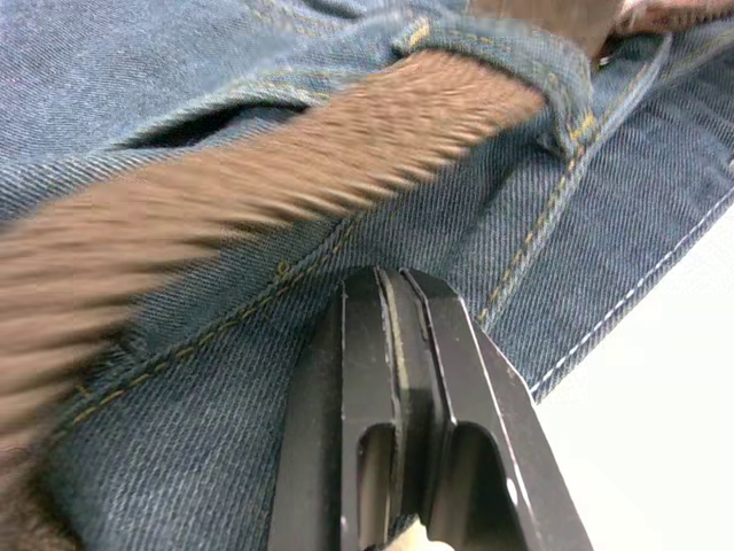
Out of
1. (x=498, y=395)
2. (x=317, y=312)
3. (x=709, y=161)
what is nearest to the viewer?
(x=498, y=395)

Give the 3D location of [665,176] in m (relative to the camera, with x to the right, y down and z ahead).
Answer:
(0.079, -0.026, 0.116)

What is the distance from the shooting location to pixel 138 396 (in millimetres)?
75

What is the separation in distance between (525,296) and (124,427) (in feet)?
0.263

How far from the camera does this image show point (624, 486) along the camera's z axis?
0.301 ft

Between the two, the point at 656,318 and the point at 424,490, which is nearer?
the point at 424,490

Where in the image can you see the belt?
(288,172)

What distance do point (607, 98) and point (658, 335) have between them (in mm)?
61

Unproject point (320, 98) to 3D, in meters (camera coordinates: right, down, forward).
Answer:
(-0.009, -0.036, 0.092)

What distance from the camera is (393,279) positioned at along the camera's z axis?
0.082 m

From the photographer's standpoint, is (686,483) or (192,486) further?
(686,483)

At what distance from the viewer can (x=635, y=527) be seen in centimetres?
8.8

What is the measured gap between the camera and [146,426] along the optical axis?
74 mm

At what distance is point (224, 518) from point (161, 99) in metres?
0.092

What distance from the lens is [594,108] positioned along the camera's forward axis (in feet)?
0.360

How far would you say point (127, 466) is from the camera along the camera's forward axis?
0.071 meters

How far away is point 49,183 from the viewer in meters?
0.074

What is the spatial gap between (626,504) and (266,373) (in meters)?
0.077
